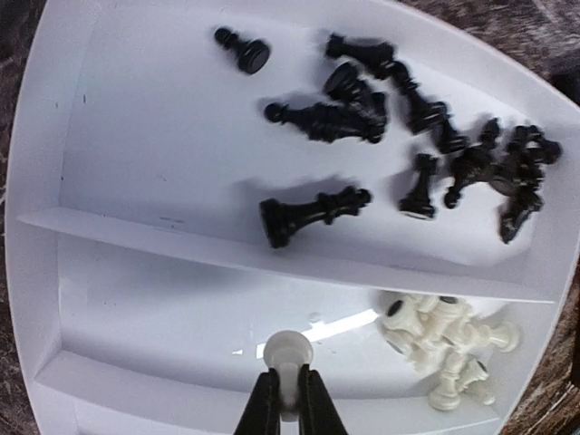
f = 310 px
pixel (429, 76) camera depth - 0.13 metres
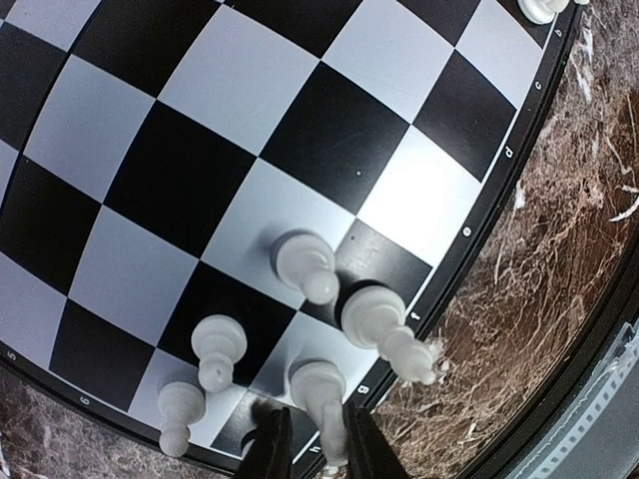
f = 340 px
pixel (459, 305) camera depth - 0.13 metres
